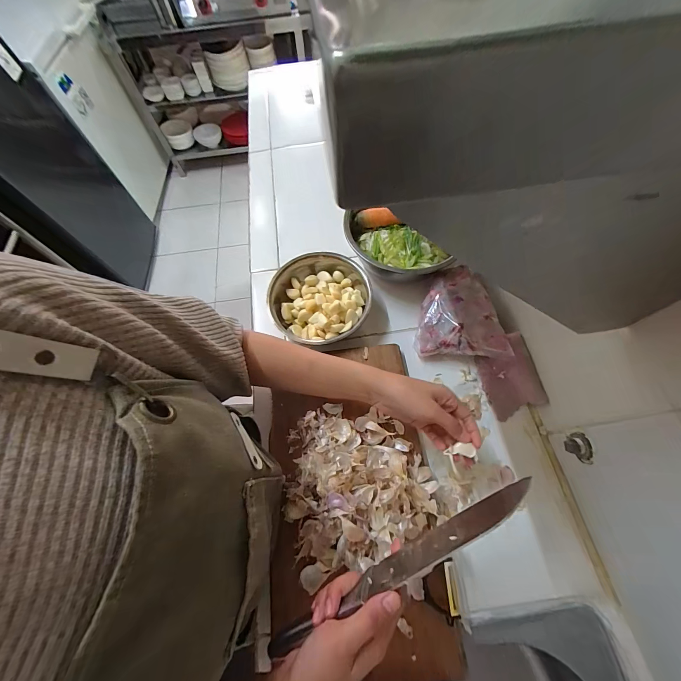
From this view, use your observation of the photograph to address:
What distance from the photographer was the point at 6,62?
3.522 ft

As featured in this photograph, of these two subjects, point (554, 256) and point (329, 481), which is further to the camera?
point (329, 481)

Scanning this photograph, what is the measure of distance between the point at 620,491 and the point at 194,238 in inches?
87.76

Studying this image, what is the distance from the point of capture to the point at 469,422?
35.9 cm

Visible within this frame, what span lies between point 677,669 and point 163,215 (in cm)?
260.9

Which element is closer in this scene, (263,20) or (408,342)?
(408,342)

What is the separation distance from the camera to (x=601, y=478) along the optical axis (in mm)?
406

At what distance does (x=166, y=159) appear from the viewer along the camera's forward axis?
6.833ft

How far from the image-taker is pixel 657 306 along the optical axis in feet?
0.842

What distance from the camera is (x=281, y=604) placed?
0.347 m

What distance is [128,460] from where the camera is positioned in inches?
7.59

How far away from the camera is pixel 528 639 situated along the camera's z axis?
14.26 inches

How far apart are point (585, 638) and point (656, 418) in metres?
0.286

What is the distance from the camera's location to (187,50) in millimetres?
1634

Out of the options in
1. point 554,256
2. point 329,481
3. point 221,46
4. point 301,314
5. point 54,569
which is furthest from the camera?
point 221,46

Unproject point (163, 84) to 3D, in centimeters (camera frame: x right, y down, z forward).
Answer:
(-107.2, -155.0, 174.9)

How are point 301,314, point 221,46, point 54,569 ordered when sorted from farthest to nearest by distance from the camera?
point 221,46 > point 301,314 > point 54,569

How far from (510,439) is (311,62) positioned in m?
1.176

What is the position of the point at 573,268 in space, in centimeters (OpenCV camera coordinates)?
(18.7, -5.8, 23.2)

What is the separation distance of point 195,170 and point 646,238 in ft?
8.674

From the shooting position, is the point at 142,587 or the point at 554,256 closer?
the point at 142,587

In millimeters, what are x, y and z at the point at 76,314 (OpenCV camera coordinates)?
(-178, -18, 195)

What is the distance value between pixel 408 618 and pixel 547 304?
0.392 m
